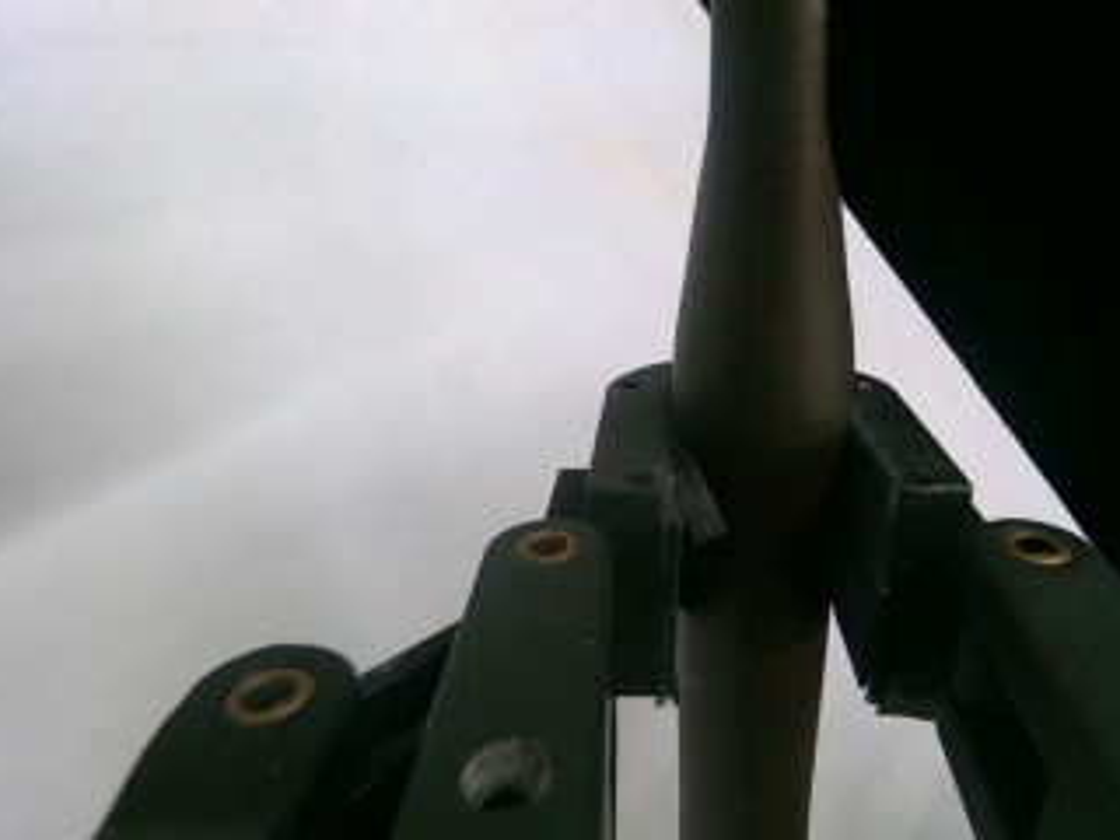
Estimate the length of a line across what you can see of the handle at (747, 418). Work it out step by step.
Real size ≈ 2.1 cm
Endpoints: (672, 413), (850, 427)
Apparent size = √((850 - 672)² + (427 - 413)²) = 179 px
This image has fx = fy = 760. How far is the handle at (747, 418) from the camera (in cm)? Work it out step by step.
Depth = focal length × real size / apparent size = 760 × 2.1 / 179 = 8.9 cm
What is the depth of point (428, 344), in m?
0.229
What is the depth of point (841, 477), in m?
0.089
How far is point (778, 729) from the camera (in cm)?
9.2
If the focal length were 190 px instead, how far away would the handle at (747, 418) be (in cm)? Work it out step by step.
Depth = focal length × real size / apparent size = 190 × 2.1 / 179 = 2.2 cm
